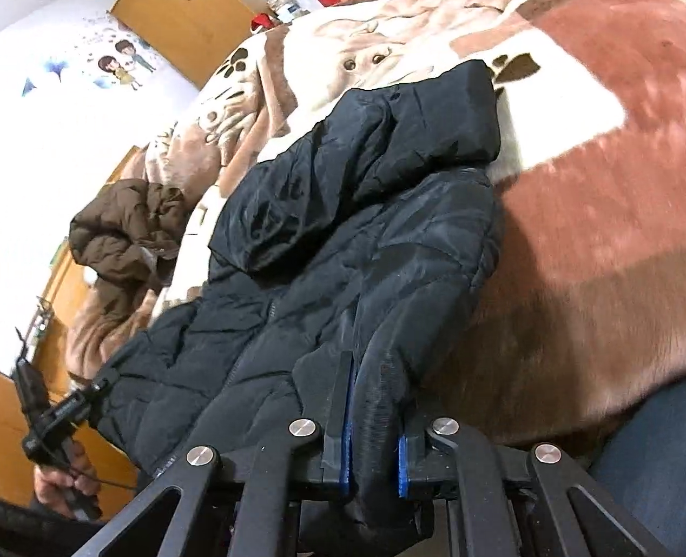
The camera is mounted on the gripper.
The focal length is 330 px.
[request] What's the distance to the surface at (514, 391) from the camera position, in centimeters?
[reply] Approximately 19.2 cm
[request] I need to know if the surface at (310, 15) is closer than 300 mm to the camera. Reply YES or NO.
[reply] NO
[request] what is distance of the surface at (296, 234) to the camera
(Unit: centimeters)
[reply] Approximately 35.6 cm
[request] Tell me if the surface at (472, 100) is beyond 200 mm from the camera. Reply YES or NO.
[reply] YES
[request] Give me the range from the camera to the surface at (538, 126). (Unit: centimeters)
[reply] Approximately 27.7 cm
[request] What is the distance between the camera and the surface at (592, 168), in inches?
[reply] Approximately 8.5 in
